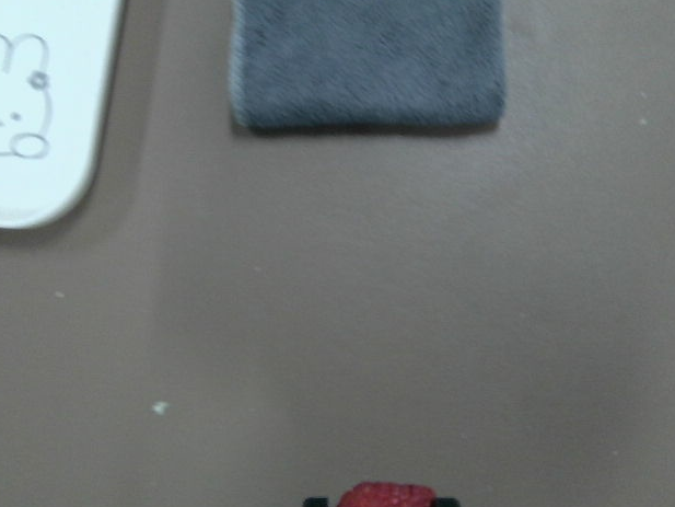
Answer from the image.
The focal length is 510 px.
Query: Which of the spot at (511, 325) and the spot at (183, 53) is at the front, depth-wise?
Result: The spot at (511, 325) is closer to the camera.
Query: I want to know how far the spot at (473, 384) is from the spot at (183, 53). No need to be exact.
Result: Approximately 21 cm.
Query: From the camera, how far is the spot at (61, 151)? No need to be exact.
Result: 24 cm or so.
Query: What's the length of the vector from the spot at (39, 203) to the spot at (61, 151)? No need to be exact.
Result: roughly 3 cm
